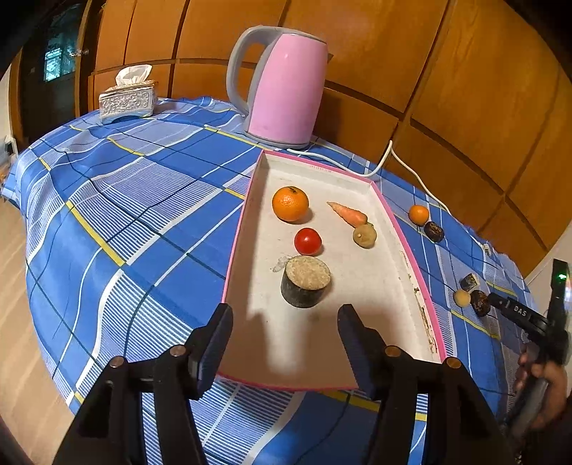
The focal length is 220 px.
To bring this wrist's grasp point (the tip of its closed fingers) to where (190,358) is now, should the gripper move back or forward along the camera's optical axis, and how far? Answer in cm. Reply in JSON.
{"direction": "back", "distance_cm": 6.4}

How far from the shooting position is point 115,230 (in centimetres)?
17.6

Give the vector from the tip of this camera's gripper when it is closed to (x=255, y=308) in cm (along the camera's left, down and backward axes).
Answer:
(2.2, 1.1, -3.5)

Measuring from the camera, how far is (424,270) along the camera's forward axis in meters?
0.272

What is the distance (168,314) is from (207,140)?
340mm

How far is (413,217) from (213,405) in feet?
1.338

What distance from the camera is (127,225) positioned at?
0.611ft

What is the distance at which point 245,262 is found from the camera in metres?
0.188

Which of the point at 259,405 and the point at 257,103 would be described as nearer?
the point at 259,405

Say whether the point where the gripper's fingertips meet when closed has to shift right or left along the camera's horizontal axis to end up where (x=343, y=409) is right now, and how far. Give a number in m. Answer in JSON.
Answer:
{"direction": "right", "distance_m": 0.044}

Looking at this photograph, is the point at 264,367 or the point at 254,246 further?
the point at 254,246

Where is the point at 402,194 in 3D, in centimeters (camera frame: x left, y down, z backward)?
(-26.6, -12.2, -43.1)

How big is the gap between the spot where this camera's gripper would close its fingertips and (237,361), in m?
0.052

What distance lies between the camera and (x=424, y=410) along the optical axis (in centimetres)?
12.9

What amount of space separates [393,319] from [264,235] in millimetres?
157

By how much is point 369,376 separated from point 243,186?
0.865 ft

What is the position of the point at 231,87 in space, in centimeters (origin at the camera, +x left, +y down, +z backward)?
(9.6, -29.3, -31.2)

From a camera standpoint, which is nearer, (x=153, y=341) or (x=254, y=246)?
(x=153, y=341)

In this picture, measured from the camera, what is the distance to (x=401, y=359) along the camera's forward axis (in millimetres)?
64

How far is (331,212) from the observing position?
0.933 feet

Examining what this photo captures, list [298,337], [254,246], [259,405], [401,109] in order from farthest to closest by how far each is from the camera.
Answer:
[401,109]
[254,246]
[298,337]
[259,405]

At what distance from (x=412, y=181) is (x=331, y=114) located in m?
0.274

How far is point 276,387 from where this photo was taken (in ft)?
0.347

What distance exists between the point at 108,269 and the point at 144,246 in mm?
42

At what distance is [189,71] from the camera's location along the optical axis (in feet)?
1.675

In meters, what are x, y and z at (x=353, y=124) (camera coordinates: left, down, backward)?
(-0.178, -0.318, -0.476)

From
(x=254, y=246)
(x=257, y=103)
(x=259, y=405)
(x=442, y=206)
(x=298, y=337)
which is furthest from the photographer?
(x=442, y=206)
